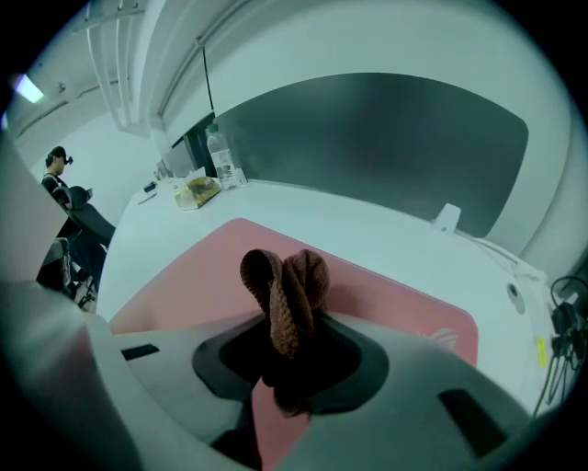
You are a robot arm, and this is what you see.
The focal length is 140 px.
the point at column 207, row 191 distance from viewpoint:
15.9 in.
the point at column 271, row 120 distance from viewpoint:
10.9 in.
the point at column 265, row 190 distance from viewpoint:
15.5 in.
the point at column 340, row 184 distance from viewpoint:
11.6 in.
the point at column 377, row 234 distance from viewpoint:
8.4 in.
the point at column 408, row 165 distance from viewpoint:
7.3 in.
